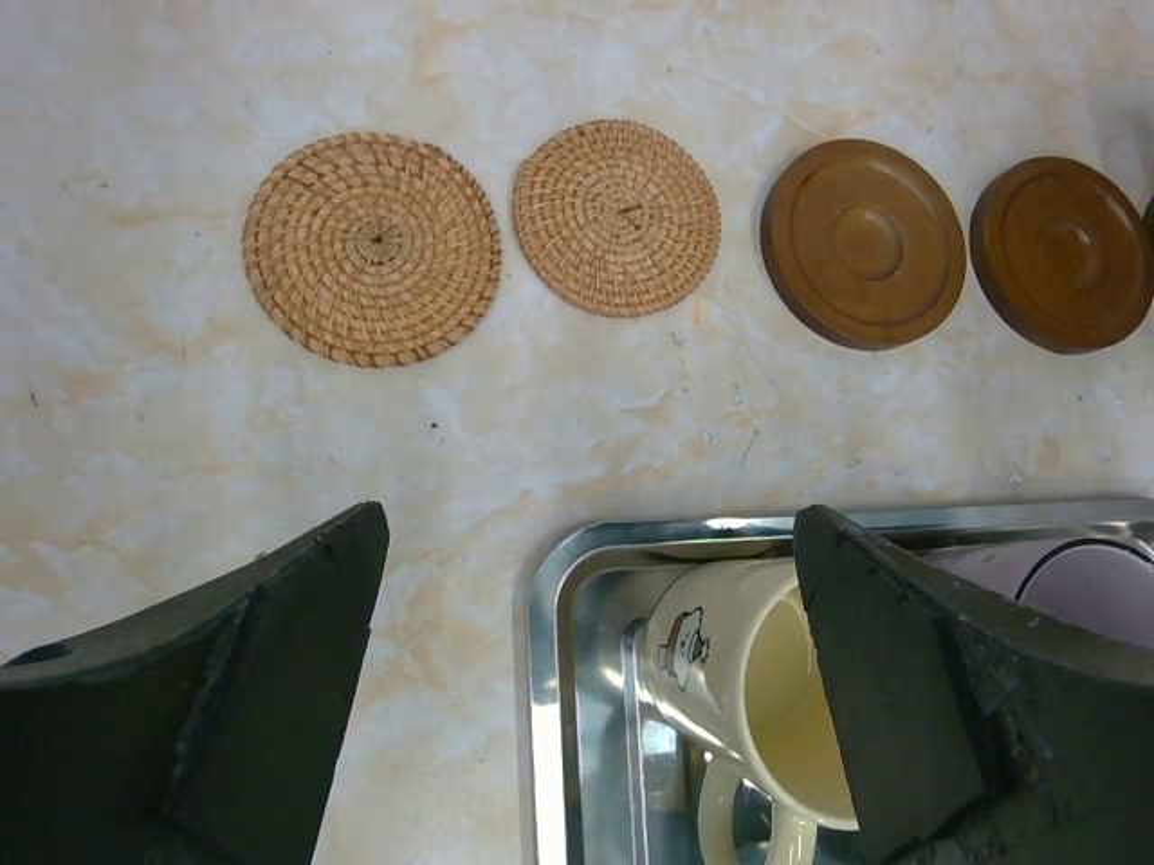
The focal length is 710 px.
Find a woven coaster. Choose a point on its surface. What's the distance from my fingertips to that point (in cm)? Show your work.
Where the fingertips would meet: at (590, 524), depth ≈ 14.9 cm
Woven coaster: at (370, 229), depth ≈ 30.2 cm
Forward = object depth − fingertip depth = 30.2 − 14.9 = 15.3 cm
Right of the fingertips ≈ -9.4 cm
Down from the fingertips ≈ -10.7 cm
Total distance = √(forward² + right² + down²) = √(15.3² + (-9.4)² + (-10.7)²) = 20.9 cm
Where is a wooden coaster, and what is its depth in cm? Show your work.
Location: (862, 247)
Edge pixels: (814, 149), (910, 339)
Apparent span = √((910 − 814)² + (339 − 149)²) = 213 px
True span ≈ 10.6 cm
Distance = focal length × true span ÷ apparent span = 710 × 10.6 ÷ 213 = 35.3 cm
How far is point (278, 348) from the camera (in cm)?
29.0
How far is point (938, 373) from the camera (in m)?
0.354
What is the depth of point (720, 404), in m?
0.327
